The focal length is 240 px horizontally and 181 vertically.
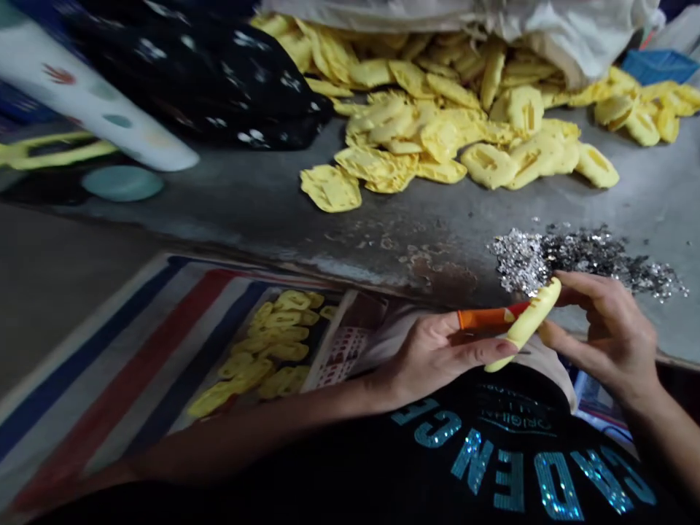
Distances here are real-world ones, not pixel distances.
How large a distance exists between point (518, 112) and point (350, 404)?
622 mm

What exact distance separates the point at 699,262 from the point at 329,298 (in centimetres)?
107.7

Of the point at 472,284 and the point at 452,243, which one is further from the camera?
the point at 452,243

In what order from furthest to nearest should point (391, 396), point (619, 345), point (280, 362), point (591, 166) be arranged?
point (280, 362) > point (591, 166) > point (391, 396) > point (619, 345)

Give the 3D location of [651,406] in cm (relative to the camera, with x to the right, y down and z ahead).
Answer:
(21.2, 15.1, 10.1)

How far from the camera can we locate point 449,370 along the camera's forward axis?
16.6 centimetres

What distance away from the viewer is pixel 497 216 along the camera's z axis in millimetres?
313

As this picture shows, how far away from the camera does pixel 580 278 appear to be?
128 millimetres

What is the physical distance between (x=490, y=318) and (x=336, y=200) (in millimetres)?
312

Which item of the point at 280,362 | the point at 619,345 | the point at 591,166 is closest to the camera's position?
the point at 619,345

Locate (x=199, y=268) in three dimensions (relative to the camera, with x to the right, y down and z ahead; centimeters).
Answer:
(-37.0, 1.9, 93.5)

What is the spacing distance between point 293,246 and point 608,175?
52.7 cm

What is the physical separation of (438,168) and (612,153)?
1.287 ft

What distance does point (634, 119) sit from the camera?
0.280m

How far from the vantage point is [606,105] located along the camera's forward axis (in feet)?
1.086

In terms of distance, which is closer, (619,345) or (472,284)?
(619,345)

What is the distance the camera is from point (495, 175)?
1.044 ft

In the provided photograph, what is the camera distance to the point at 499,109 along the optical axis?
0.392 metres

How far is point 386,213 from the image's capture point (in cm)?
37.0

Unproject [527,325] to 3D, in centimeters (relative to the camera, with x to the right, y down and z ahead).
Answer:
(11.6, 6.2, 13.5)

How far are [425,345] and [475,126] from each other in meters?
0.502

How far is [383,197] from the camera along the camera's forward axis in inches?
15.18
